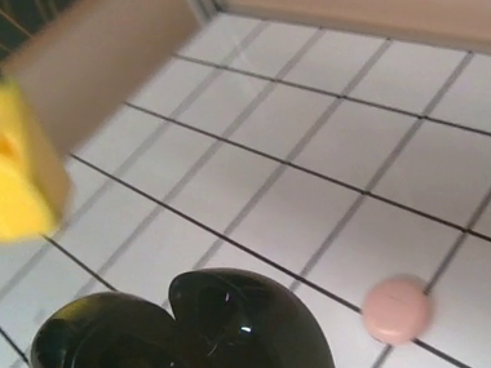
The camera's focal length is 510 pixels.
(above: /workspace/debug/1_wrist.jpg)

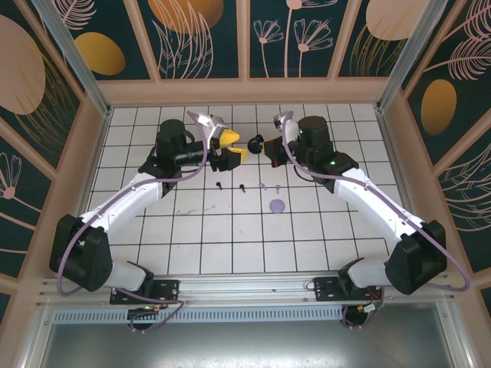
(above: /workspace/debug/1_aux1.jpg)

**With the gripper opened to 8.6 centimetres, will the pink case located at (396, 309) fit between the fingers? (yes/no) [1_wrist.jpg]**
yes

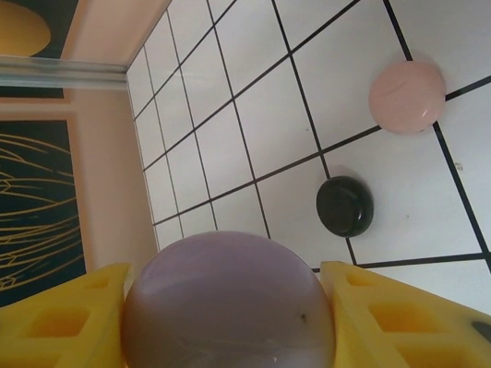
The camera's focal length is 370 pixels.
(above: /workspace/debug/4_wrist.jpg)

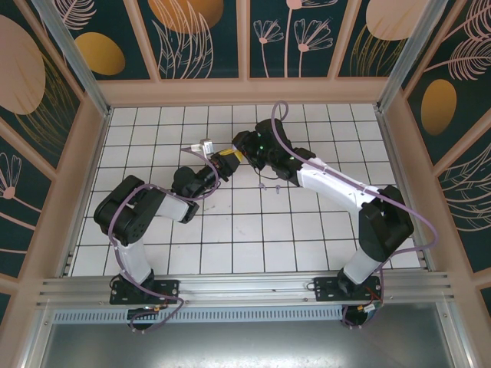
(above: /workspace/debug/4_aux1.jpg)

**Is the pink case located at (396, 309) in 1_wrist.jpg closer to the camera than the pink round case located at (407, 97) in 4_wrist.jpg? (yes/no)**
no

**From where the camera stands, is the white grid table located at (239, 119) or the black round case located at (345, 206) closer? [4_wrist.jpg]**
black round case

